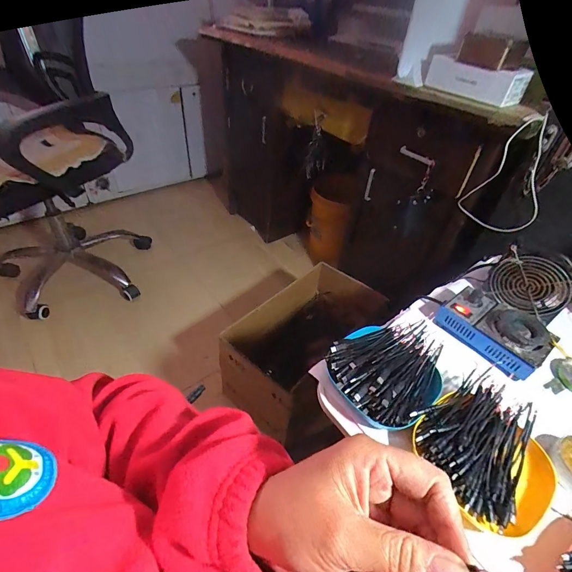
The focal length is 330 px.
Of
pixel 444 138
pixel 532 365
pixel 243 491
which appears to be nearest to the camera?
pixel 243 491

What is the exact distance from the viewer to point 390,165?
935 millimetres

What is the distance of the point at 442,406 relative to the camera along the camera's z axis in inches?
16.41

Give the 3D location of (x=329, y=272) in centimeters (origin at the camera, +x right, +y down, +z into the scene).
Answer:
(14.2, -4.4, 108.4)

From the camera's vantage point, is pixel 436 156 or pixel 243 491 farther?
pixel 436 156

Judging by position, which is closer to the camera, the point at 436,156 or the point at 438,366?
the point at 438,366

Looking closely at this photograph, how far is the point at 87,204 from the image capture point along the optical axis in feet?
5.106

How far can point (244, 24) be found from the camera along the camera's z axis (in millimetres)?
1226

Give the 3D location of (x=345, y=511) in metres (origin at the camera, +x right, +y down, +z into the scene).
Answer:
(0.032, 0.119, 0.175)

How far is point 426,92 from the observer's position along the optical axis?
26.39 inches

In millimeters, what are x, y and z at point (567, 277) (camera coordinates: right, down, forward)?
(448, -14, 527)

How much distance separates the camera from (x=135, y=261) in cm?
129.1

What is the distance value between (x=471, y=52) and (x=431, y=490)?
0.790 meters

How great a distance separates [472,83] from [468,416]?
0.622m

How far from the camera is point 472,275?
26.11 inches

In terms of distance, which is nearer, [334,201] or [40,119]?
[40,119]

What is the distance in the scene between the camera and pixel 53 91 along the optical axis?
93.9cm

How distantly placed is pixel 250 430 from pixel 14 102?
48.12 inches

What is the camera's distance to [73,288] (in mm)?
1237

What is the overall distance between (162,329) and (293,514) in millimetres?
1261

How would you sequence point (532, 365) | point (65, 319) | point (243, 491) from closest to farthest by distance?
point (243, 491), point (532, 365), point (65, 319)

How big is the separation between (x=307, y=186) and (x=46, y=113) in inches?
34.10

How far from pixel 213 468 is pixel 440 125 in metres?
0.833
